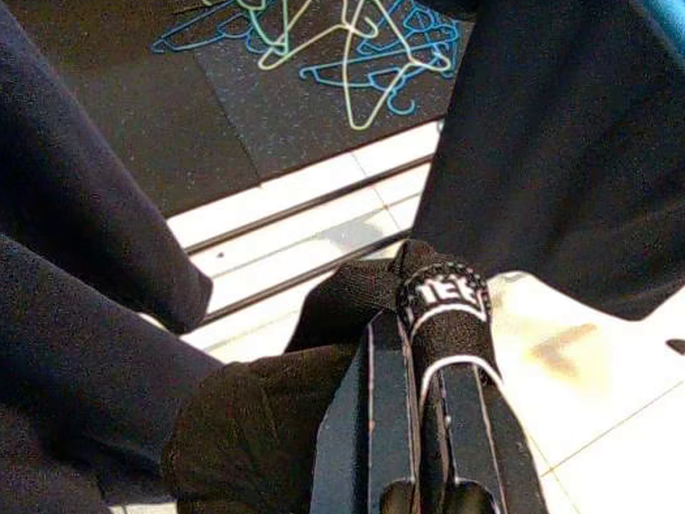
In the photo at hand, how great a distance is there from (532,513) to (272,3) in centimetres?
132.2

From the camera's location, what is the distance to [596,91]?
1.463 feet

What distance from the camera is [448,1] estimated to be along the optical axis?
18.48 inches

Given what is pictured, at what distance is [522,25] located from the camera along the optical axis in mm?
426

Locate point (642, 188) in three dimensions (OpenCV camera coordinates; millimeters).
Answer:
(298, -68, 509)

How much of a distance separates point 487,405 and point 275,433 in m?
0.06

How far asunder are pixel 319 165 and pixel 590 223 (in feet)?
1.85

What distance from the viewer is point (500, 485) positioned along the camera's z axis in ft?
0.22

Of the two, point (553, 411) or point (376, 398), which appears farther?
point (553, 411)

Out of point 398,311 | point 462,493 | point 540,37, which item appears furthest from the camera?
point 540,37

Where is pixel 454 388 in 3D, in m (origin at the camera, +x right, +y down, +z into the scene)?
(0.017, 0.020, 0.080)

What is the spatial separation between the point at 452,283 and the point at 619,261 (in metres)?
0.65

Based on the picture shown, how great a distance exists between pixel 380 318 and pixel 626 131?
46.3 centimetres

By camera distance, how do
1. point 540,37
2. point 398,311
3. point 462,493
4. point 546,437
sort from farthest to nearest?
1. point 546,437
2. point 540,37
3. point 398,311
4. point 462,493

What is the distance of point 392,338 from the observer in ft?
0.30

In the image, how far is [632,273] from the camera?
2.196 feet

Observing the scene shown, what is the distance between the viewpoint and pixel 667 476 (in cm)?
81.1

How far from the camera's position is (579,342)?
2.950 feet

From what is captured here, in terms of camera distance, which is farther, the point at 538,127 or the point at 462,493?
the point at 538,127

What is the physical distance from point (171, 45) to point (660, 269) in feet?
3.36

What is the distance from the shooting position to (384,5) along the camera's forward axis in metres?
1.24

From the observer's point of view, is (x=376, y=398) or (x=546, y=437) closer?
(x=376, y=398)

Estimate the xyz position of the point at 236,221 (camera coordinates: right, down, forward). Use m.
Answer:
(-0.186, -0.064, 0.958)
